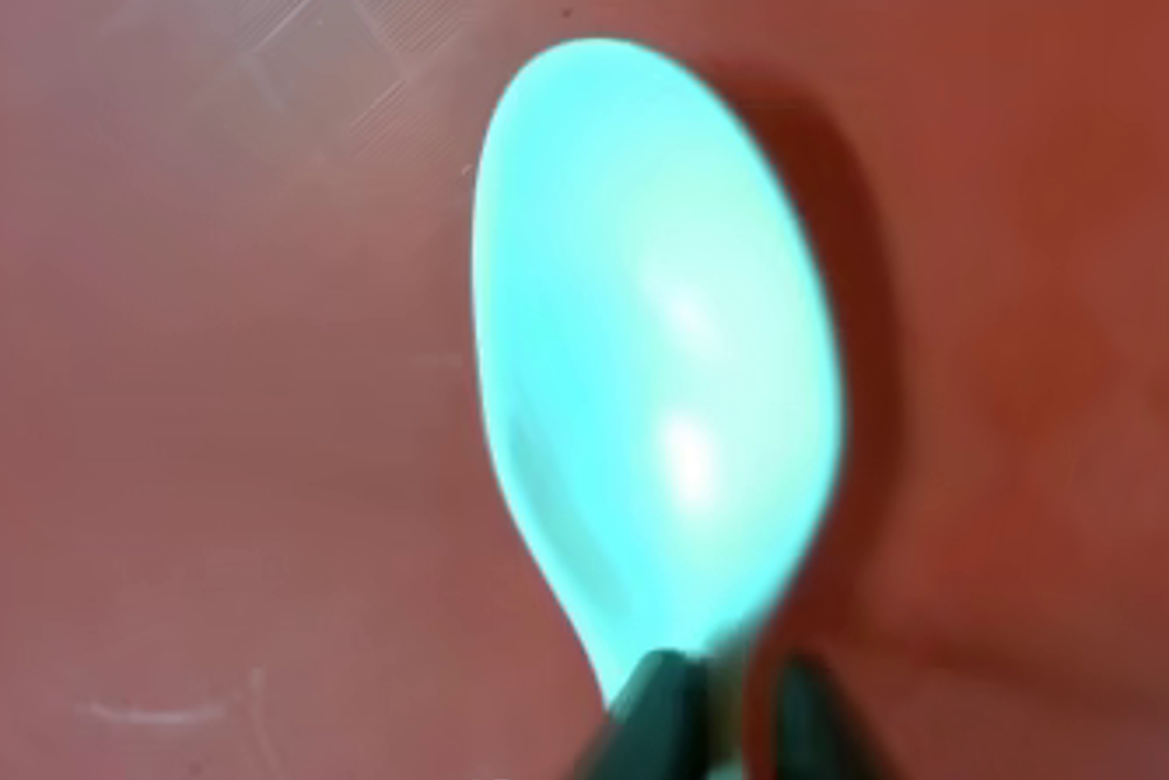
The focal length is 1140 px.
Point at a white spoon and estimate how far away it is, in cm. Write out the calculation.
Location: (659, 379)
Edge pixels: (590, 39), (715, 660)
Apparent size = √((715 - 590)² + (660 - 39)²) = 633 px
True size ≈ 5.4 cm
Distance from the camera = focal length · true size / apparent size = 1140 · 5.4 / 633 = 9.7 cm
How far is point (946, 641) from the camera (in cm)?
10.7
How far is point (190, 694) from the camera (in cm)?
12.6
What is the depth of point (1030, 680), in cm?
10.6
